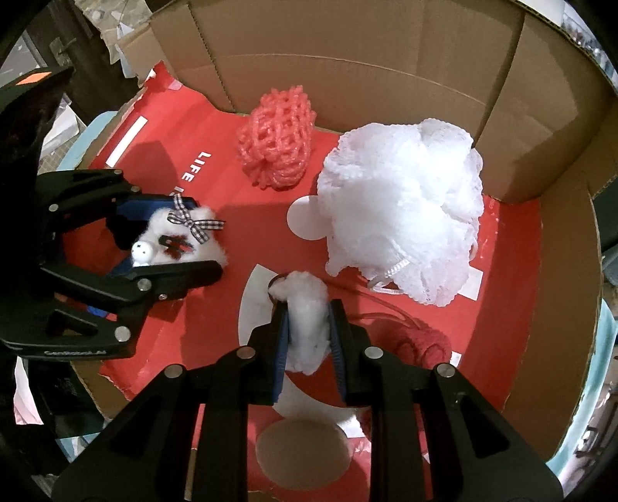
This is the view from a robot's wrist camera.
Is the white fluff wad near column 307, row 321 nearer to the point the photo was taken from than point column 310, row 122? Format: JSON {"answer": true}
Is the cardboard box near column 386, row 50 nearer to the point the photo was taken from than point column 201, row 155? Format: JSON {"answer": true}
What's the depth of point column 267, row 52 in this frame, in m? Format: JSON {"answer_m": 0.125}
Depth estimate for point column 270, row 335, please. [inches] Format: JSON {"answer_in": 3.4}
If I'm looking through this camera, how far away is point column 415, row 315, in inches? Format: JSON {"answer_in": 4.8}
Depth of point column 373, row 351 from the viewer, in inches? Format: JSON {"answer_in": 3.0}
